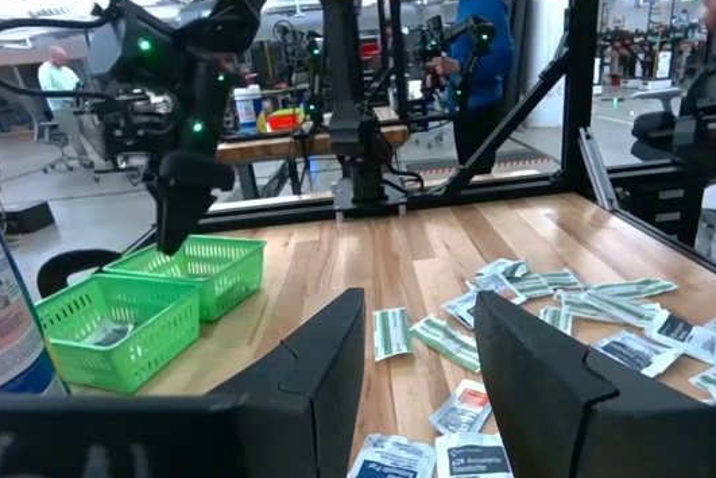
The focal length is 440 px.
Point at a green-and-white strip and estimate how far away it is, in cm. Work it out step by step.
Location: (393, 344)
Endpoints: (374, 336), (407, 331)
Apparent size = √((407 - 374)² + (336 - 331)²) = 33 px
True size ≈ 3.3 cm
Depth = focal length × true size / apparent size = 440 × 3.3 / 33 = 44.0 cm
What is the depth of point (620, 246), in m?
0.556
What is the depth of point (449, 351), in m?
0.390
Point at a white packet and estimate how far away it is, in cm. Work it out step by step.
Location: (461, 415)
Endpoints: (449, 397), (481, 426)
Apparent size = √((481 - 449)² + (426 - 397)²) = 43 px
True size ≈ 3.3 cm
Depth = focal length × true size / apparent size = 440 × 3.3 / 43 = 33.8 cm
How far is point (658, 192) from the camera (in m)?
0.790
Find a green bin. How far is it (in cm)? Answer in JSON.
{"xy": [233, 281], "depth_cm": 49.3}
